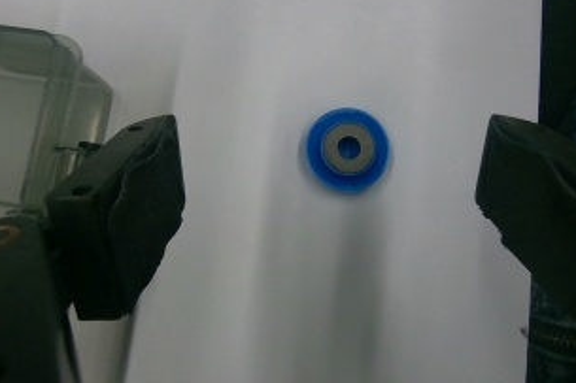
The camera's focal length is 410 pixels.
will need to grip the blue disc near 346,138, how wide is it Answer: I'd say 0.028 metres.
